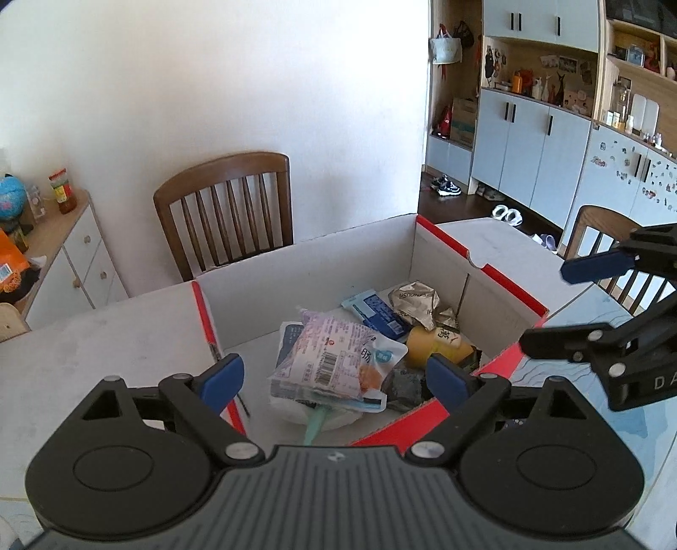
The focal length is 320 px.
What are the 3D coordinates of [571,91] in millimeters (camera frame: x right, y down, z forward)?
(1635, -1317, 1423)

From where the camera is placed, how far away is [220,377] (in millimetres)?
112

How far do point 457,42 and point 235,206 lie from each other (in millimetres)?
2662

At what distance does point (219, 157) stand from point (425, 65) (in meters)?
0.86

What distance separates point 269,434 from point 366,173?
1.10m

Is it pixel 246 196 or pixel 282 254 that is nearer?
pixel 282 254

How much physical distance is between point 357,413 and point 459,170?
2.80m

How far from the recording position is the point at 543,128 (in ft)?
5.34

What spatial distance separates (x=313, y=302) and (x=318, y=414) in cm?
16.0

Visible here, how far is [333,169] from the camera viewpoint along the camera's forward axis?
1.13 metres

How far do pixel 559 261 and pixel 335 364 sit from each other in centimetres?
50.4

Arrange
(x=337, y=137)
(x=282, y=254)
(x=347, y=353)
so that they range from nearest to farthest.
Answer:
1. (x=347, y=353)
2. (x=282, y=254)
3. (x=337, y=137)

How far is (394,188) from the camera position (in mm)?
1297

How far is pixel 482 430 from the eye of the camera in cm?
7.0

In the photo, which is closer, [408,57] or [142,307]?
[142,307]

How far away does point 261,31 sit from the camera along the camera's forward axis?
73.3 cm

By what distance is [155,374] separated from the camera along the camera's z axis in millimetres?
326

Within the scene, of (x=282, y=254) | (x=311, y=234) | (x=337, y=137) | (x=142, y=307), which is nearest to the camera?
(x=282, y=254)

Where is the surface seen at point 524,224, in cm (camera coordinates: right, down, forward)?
(144.8, -44.5, 209.3)

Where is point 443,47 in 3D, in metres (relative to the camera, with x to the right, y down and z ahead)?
(0.974, -2.111, 2.154)

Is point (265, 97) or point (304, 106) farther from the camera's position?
point (304, 106)

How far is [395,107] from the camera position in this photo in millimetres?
1069

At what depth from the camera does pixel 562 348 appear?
0.12 m
